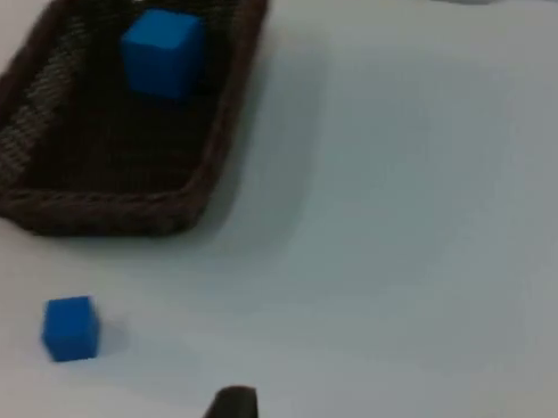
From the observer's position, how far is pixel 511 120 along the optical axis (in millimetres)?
592

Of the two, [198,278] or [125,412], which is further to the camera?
[198,278]

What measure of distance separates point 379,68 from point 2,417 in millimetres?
432

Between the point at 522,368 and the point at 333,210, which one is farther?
the point at 333,210

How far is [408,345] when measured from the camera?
0.44 metres

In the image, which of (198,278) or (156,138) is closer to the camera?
(198,278)

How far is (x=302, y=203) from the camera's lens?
21.13 inches

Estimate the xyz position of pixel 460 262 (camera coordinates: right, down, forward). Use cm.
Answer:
(12.8, 3.8, 48.9)

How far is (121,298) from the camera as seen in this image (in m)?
0.48

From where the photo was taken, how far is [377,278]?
19.01 inches

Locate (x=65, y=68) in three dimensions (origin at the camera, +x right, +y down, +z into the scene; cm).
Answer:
(-18.4, -12.0, 61.3)

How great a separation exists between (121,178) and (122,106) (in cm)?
9.1

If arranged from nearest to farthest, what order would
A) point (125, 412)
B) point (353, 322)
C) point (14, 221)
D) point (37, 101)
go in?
1. point (125, 412)
2. point (353, 322)
3. point (14, 221)
4. point (37, 101)

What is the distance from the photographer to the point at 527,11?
70.4 centimetres

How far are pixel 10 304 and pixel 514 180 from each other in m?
0.38

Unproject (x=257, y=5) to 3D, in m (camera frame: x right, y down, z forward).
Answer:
(-0.018, -0.174, 0.605)

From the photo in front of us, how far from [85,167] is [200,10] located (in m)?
0.20

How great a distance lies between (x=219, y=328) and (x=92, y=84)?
0.932 feet

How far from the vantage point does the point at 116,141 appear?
22.65 inches

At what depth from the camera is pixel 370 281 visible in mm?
481

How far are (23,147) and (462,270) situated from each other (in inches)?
13.56

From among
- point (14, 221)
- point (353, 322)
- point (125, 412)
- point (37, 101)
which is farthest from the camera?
point (37, 101)

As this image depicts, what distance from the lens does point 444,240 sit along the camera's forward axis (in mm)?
504
